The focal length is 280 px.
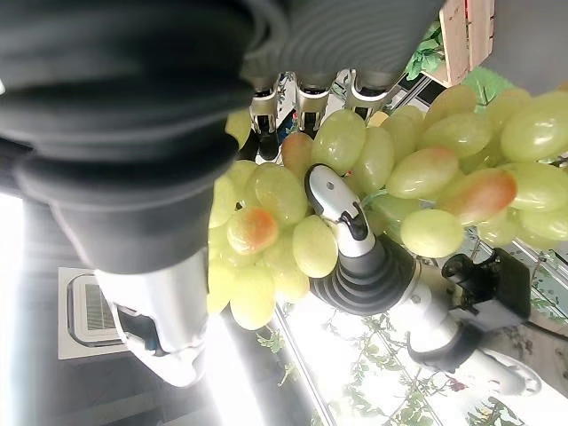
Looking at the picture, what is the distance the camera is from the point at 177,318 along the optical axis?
74 millimetres

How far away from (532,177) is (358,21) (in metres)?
0.13

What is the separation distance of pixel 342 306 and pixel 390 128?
4.57 inches

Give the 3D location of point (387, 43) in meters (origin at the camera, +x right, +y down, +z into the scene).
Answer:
(0.030, -0.046, 0.071)

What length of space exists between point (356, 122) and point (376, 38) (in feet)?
0.25

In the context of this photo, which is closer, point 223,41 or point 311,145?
point 223,41

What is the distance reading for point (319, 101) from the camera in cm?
15.1

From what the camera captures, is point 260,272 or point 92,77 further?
point 260,272

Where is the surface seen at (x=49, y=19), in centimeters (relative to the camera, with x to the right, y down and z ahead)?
(-3.1, -2.9, 3.9)

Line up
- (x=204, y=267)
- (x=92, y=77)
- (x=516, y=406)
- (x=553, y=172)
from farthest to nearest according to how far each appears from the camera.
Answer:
(x=516, y=406), (x=553, y=172), (x=204, y=267), (x=92, y=77)

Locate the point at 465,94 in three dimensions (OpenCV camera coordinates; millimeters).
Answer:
(108, -73, 156)

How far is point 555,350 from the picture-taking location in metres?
0.18

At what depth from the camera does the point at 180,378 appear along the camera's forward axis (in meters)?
0.09

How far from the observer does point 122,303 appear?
7.0 cm

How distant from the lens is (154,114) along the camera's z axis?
4.8 cm

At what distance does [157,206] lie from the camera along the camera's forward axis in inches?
2.18

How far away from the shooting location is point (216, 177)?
61mm

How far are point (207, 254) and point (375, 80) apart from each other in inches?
3.78

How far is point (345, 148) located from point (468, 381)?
0.19m

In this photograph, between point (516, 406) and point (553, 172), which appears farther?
point (516, 406)

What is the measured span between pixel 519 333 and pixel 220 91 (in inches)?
8.90

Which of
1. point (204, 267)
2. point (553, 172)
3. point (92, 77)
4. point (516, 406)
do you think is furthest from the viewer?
point (516, 406)

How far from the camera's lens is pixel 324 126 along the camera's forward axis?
5.85 inches
